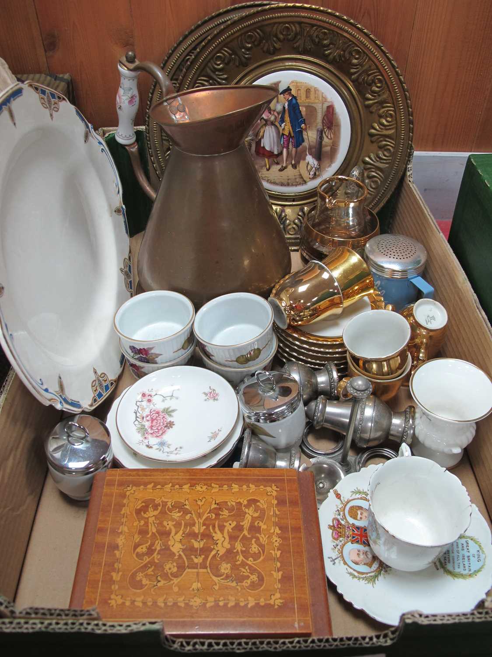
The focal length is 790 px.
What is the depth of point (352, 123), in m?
0.972
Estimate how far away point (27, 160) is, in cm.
79.8
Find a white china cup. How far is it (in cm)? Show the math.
Location: (414, 511)
Edge pixels: (406, 570), (421, 457)
Size in pixels = √((421 - 406)² + (570 - 457)²) = 114 px
Real size ≈ 10.4 cm
Depth = focal length · real size / size in pixels = 790 · 10.4 / 114 = 72.1 cm
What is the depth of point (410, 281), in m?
0.891
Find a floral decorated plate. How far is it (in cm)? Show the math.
Location: (144, 462)
Edge pixels: (111, 444), (232, 452)
Size in pixels = √((232 - 111)² + (452 - 444)²) = 121 px
Real size ≈ 11.9 cm
Depth = focal length · real size / size in pixels = 790 · 11.9 / 121 = 77.7 cm
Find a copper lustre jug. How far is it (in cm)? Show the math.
Location: (204, 190)
Edge pixels: (157, 66), (226, 293)
Size in pixels = √((226 - 157)² + (293 - 66)²) = 237 px
Real size ≈ 24.8 cm
Depth = focal length · real size / size in pixels = 790 · 24.8 / 237 = 82.7 cm
